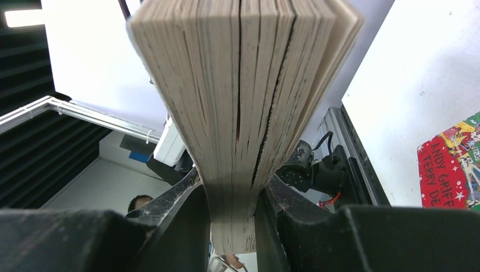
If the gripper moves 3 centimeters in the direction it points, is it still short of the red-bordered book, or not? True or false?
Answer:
True
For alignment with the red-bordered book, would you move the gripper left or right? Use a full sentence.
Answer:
With respect to the fingers, the red-bordered book is located on the right.
